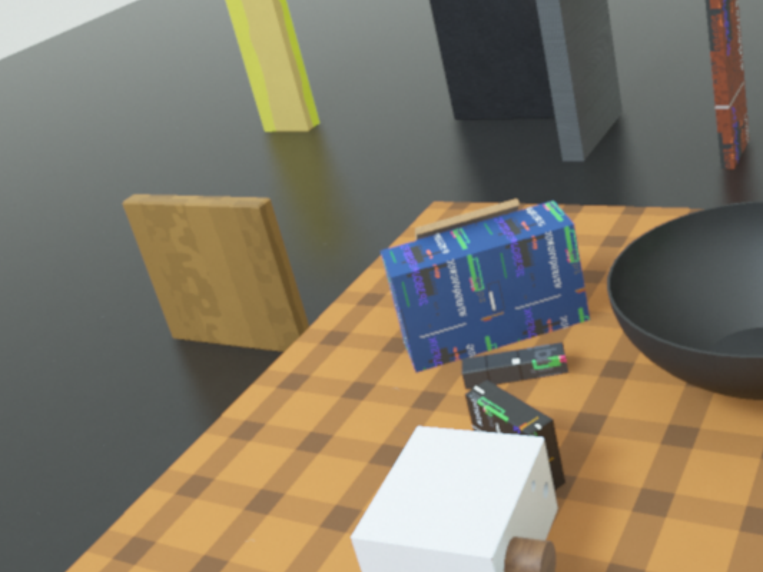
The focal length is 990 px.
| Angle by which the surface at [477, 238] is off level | 0 deg |
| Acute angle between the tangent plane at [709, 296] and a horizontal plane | 38 deg |
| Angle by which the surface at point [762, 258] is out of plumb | 40 deg |
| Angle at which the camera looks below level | 28 deg |
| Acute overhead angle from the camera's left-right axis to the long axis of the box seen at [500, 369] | 4 deg |
